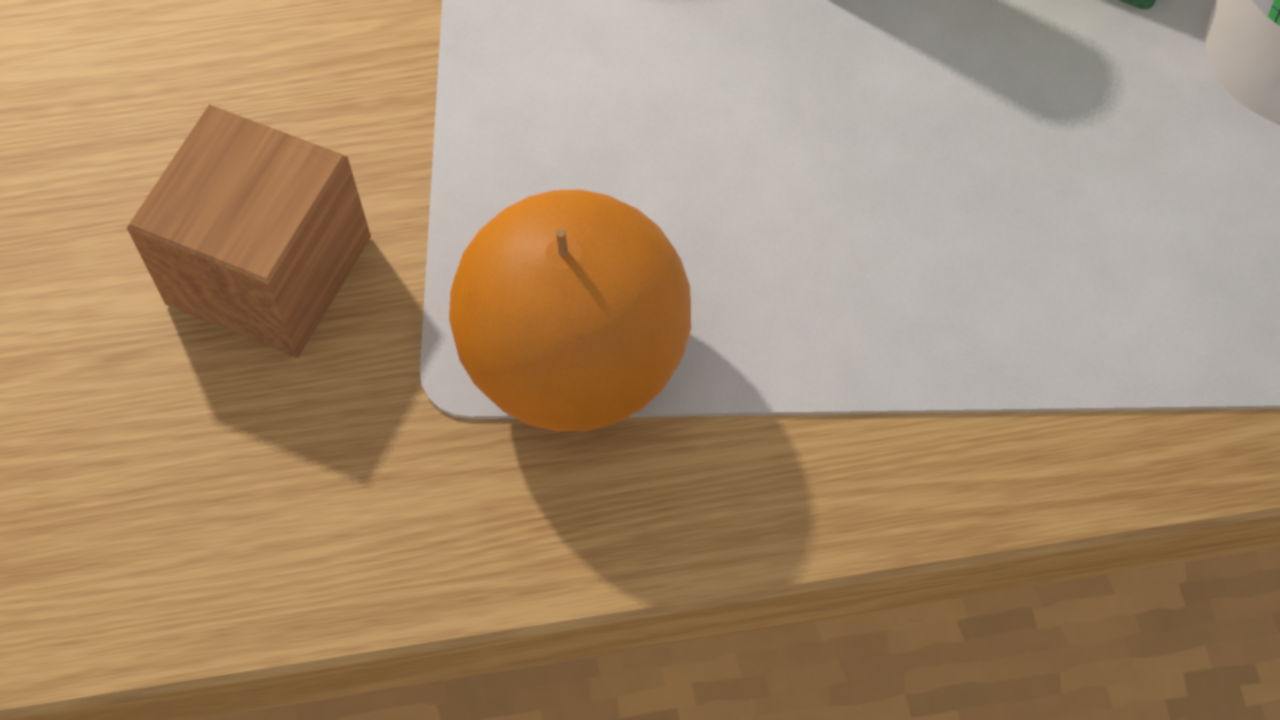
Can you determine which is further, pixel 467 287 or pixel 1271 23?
pixel 1271 23

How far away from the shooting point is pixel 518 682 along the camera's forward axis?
117.2 centimetres

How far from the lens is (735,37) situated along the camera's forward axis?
24.02 inches

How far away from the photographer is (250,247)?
0.529 metres

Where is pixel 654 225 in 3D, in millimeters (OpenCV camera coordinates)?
(4, -36, 524)

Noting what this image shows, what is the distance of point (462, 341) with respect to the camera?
0.517 metres

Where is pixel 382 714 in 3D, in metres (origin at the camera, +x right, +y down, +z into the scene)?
(-0.155, 0.213, 1.165)

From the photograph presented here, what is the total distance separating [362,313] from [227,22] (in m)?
0.119

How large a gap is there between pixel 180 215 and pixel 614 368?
0.130 m

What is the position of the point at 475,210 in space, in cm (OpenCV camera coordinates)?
(-4.9, -4.5, 58.3)

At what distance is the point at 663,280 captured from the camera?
0.511 metres

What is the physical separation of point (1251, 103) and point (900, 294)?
0.416ft

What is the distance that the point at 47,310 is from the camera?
0.574m

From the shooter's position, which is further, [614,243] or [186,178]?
[186,178]

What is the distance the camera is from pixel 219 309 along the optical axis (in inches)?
21.90

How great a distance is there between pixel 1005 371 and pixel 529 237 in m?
0.145

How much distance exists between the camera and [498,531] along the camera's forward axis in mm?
536

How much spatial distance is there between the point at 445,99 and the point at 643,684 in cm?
63.3

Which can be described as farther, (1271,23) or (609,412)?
(1271,23)

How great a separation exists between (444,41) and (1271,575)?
76.6cm

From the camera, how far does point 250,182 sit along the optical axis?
53.9 centimetres
